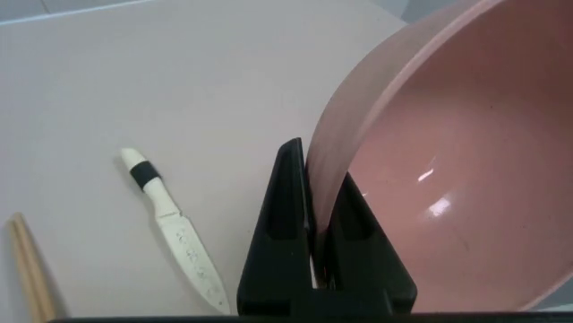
Prompt: Compare the depth of pixel (158, 156) and pixel (489, 37); which is closer to the camera?
Response: pixel (489, 37)

Prompt: farther from camera: pixel (227, 305) or pixel (169, 86)?
Response: pixel (169, 86)

Prompt: Give me the depth of pixel (394, 180). (Unit: mm) Leave out the unit.
Response: 149

Prompt: If I'm looking through this camera, how far away is pixel (115, 283) (mm)? Leave out the unit.
Response: 255

